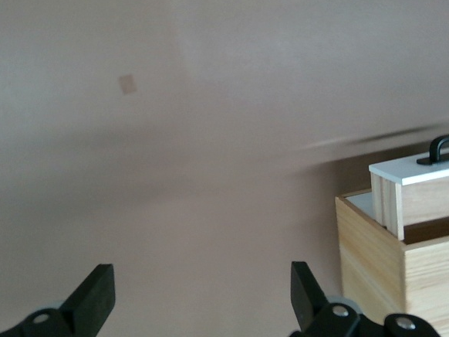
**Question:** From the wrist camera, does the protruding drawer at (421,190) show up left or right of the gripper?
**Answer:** right

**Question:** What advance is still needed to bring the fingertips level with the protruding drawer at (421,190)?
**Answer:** 28.0cm

